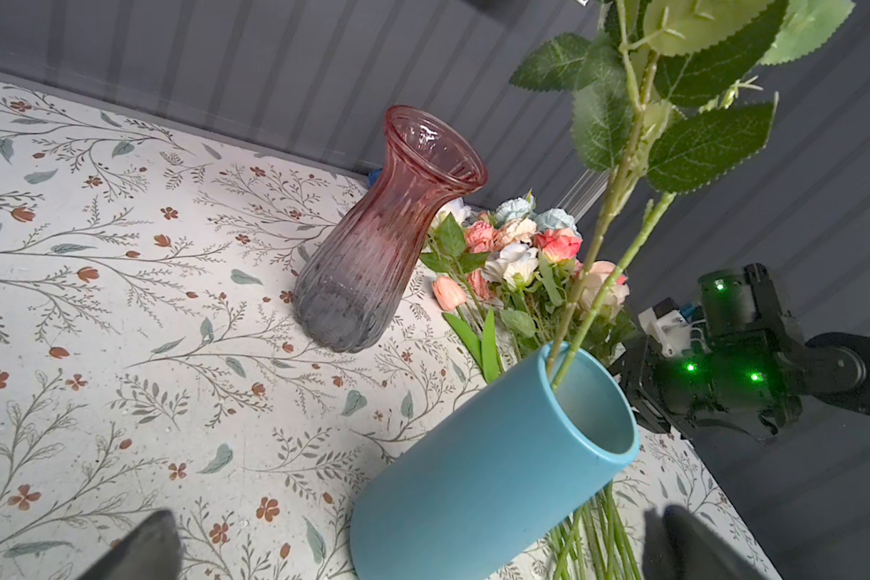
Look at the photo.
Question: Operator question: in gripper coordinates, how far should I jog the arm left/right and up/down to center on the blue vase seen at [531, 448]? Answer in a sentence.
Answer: It's 0.063m to the right and 0.107m down in the gripper's frame.

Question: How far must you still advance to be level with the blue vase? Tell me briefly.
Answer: About 0.121m, forward only.

